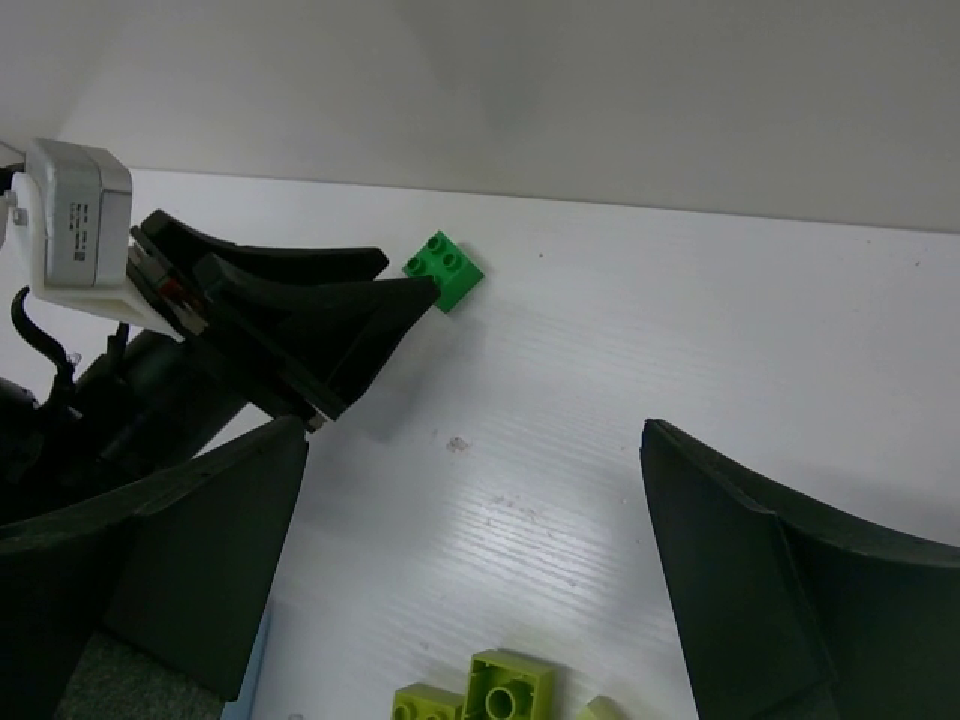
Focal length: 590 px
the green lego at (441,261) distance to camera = 32 centimeters
